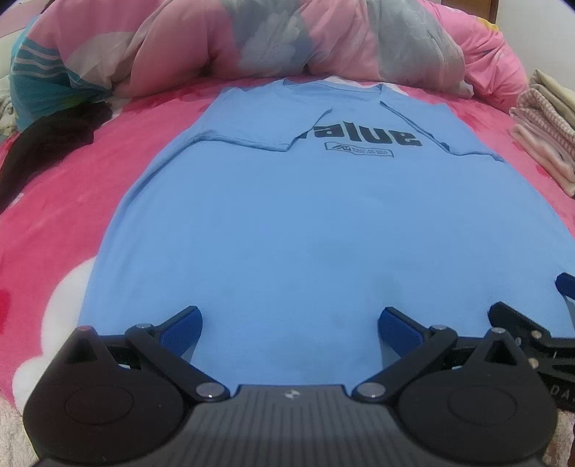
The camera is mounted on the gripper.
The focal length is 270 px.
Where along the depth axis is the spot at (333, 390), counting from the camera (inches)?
2.3 in
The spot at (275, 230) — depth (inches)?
7.5 in
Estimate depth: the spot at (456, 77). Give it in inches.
19.3 in
